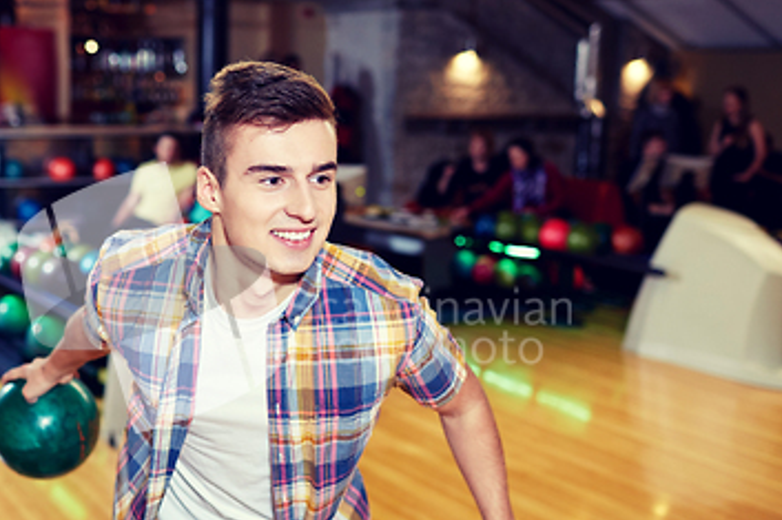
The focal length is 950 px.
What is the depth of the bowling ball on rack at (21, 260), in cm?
493.0
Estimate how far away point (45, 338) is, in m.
3.553
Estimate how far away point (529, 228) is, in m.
6.508
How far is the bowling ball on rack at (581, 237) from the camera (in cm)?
613.3
